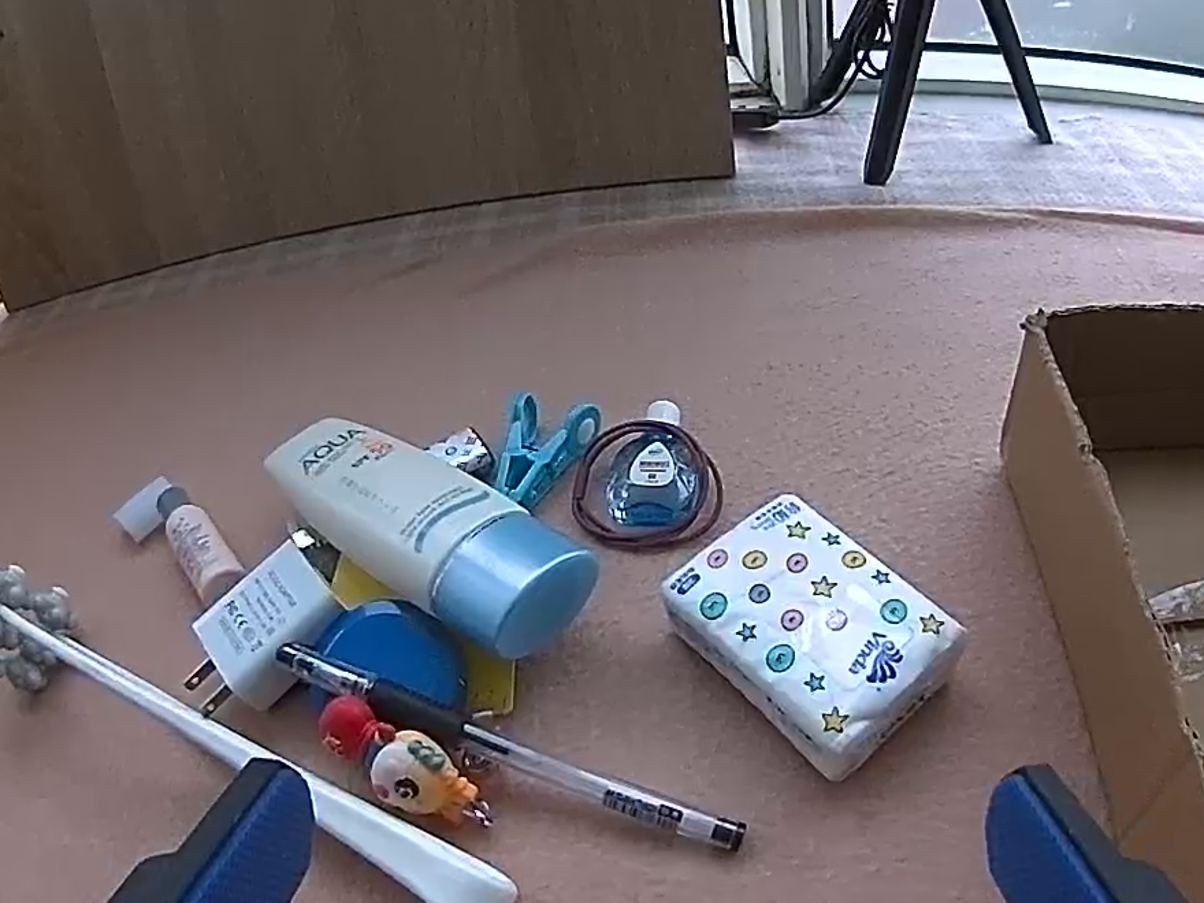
is the white AQUA sunscreen tube thinner than 3 inches across Yes
Tell me the distance from the viewpoint to the white AQUA sunscreen tube. Approx. 8.9 inches
